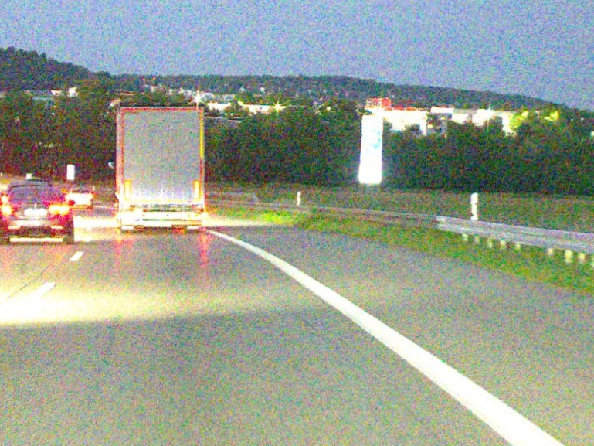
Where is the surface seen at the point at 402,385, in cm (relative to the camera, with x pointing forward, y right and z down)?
(1955, 77, 119)

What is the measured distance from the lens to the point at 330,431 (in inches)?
631

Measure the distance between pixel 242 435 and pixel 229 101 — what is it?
62.2m

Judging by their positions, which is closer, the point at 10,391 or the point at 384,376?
the point at 10,391

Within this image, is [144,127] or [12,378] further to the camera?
[144,127]

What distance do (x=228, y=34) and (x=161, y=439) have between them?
6272 centimetres

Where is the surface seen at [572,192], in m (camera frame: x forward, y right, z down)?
(54.22, 5.63, -0.63)

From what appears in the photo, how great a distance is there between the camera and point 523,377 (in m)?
20.2

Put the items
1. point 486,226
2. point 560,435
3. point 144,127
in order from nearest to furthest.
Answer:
point 560,435, point 486,226, point 144,127

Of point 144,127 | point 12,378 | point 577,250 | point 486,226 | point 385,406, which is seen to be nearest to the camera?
point 385,406

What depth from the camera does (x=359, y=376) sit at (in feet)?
66.0

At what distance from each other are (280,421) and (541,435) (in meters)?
1.78

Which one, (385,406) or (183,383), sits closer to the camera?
(385,406)

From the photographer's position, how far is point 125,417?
16833 millimetres

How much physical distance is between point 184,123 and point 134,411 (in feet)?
199

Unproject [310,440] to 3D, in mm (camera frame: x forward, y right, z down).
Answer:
(15428, 81, 1261)

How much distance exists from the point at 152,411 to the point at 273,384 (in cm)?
237

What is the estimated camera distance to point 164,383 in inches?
775

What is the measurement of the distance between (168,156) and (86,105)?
112 inches

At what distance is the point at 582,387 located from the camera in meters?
19.4

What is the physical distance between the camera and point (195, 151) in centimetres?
7797

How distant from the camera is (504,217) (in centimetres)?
5277

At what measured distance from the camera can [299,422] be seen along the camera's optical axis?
1665 centimetres
